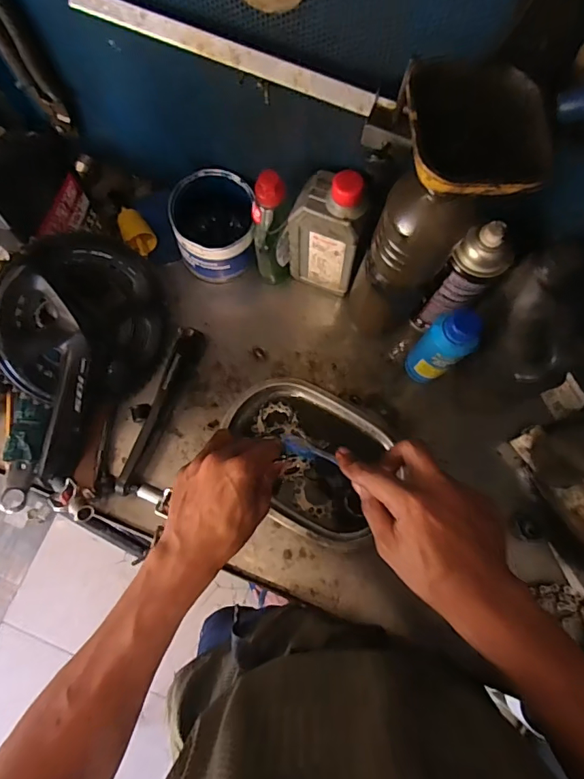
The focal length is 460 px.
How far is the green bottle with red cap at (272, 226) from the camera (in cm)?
55.1
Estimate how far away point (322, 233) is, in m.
0.511
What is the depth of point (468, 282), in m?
0.485
